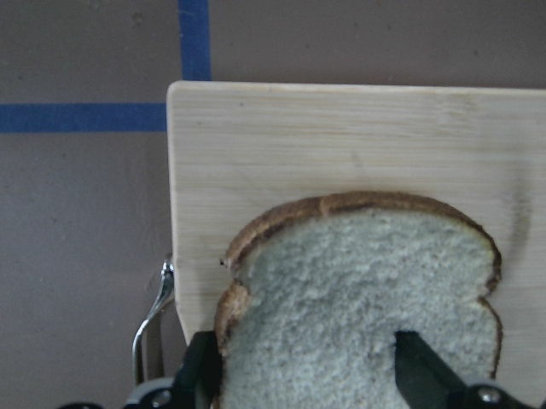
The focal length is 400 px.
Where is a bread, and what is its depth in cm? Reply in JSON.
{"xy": [336, 272], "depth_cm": 13.1}
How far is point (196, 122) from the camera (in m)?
0.130
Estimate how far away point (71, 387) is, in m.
0.166
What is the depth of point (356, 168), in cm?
13.8
